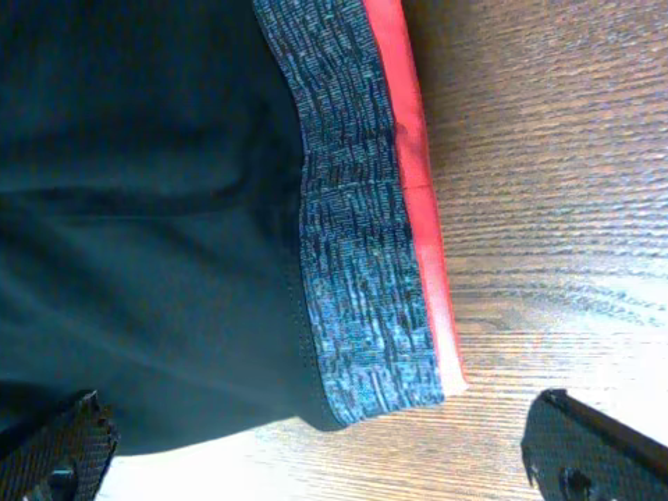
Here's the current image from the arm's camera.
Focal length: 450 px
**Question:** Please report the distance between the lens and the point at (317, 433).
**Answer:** 20.4 centimeters.

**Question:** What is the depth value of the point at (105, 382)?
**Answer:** 22.4 centimeters.

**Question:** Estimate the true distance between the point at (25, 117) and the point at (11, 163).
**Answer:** 2.2 centimeters.

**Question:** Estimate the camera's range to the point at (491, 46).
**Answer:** 14.2 centimeters.

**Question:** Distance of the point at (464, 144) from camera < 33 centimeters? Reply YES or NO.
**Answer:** YES.

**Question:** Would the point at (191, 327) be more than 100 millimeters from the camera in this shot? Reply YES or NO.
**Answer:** YES.

